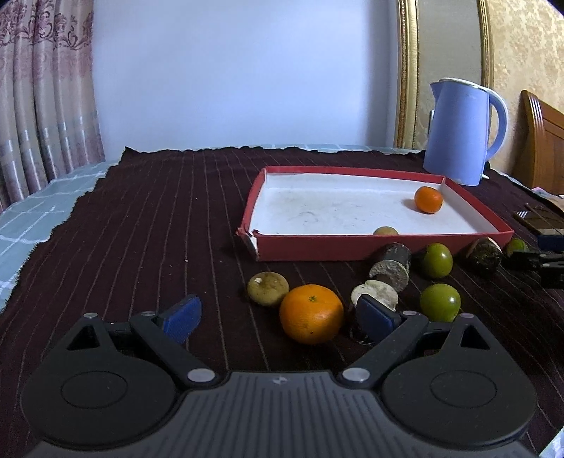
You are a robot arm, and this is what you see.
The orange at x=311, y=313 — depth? 153 mm
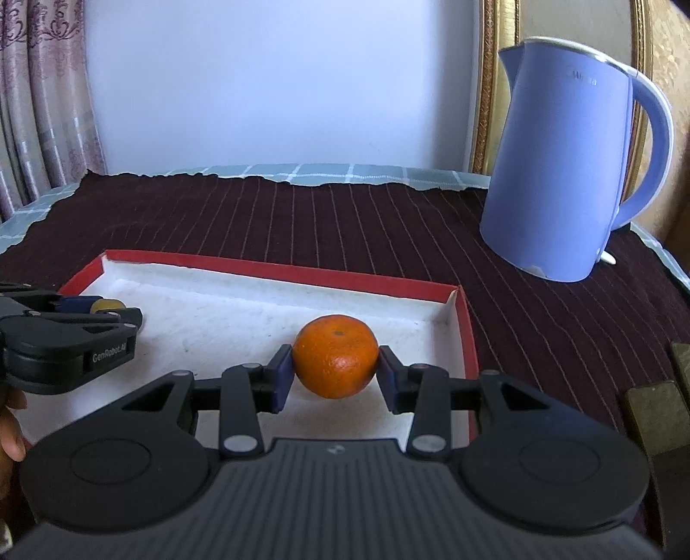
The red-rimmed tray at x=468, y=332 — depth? 172 mm
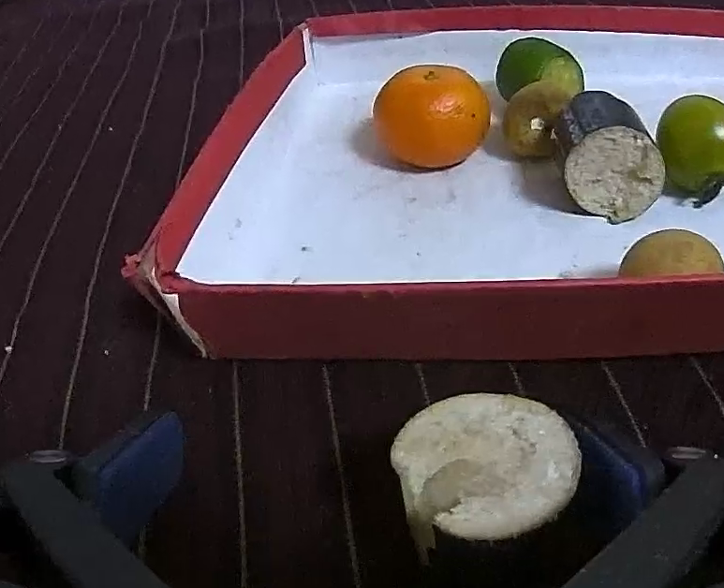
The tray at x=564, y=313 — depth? 158 mm
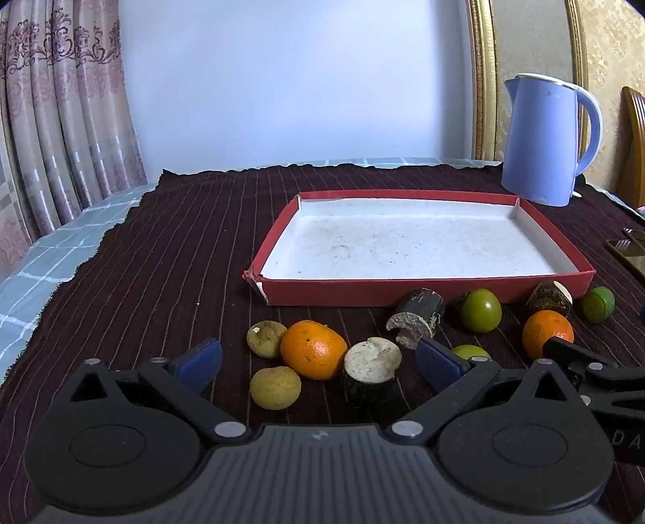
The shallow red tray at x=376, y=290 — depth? 223 mm
